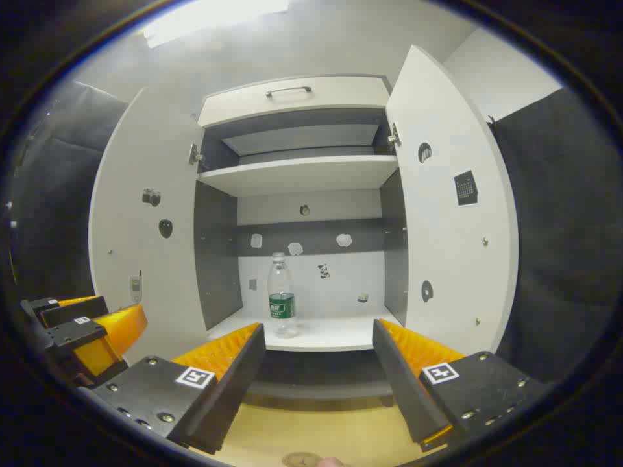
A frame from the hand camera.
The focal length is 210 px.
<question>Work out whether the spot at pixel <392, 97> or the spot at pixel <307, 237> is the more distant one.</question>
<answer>spot at pixel <307, 237></answer>
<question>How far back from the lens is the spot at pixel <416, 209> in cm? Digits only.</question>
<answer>34.5</answer>
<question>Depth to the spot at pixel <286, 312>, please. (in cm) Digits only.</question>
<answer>44.5</answer>
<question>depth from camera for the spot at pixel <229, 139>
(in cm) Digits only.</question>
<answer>56.0</answer>
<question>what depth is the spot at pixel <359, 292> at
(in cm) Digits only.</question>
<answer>65.1</answer>
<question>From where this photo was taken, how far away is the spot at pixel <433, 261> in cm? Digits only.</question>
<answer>28.1</answer>
